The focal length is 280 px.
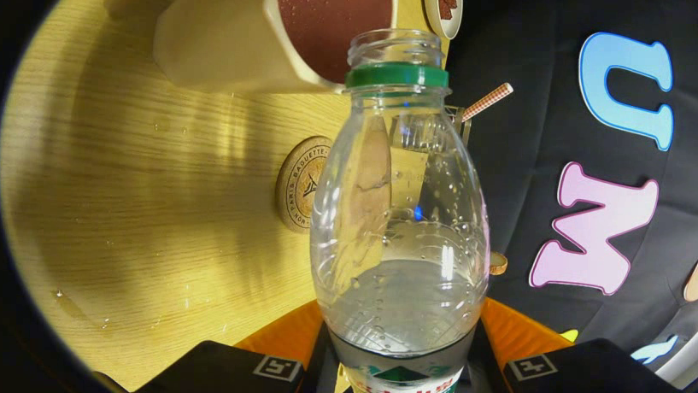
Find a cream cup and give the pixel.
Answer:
(262,22)

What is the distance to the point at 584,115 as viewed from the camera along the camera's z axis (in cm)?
43.9

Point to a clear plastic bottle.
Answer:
[399, 202]

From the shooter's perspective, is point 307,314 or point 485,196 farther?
point 485,196

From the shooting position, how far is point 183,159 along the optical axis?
6.04 inches

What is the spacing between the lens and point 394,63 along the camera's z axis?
0.072 meters

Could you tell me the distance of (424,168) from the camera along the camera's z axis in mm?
77

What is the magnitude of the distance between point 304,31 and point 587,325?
2.890 feet

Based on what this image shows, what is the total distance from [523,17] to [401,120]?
2.484 feet

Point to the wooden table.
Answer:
(134, 184)

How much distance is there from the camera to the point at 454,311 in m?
0.082

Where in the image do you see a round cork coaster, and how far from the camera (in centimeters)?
(300, 182), 24.1 centimeters

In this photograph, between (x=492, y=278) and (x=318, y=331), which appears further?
(x=492, y=278)

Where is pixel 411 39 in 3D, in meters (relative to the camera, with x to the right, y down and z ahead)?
(0.017, -0.054, 0.071)

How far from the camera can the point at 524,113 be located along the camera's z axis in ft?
1.687

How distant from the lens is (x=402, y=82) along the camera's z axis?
2.87 inches

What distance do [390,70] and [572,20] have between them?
2.583 ft

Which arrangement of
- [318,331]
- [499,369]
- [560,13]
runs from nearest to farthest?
[499,369]
[318,331]
[560,13]

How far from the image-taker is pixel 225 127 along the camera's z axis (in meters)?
0.173

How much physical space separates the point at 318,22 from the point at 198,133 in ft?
0.344

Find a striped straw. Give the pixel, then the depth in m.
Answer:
(489, 102), 0.279 m

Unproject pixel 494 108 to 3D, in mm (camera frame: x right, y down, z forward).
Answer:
(326, -231, 549)
